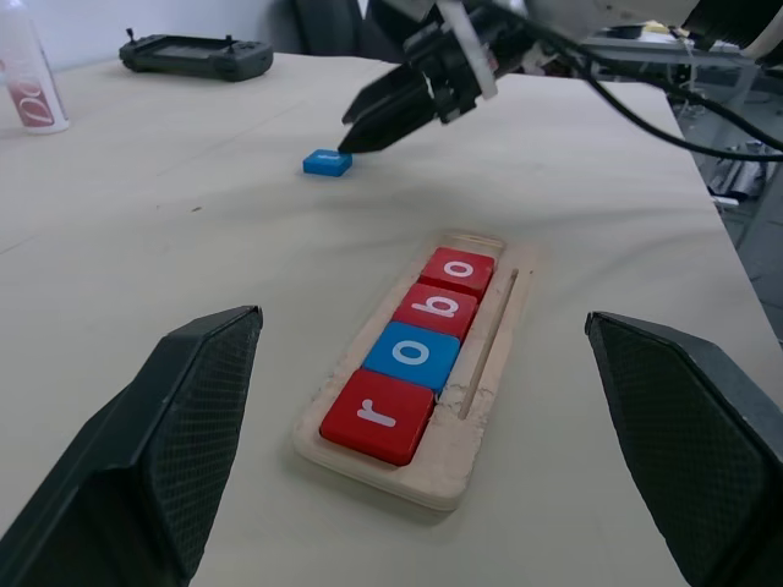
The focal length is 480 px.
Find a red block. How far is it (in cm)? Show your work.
Location: (379, 415)
Opposite edges: (337, 399), (422, 430)
Size in the image = sqrt((422 - 337)^2 + (430 - 399)^2) = 90 px
Real size ≈ 3.4 cm
Depth = focal length * real size / size in the image = 480 * 3.4 / 90 = 18.1 cm
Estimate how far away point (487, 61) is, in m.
0.289
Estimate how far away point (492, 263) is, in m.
0.265
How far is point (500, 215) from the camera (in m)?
0.334
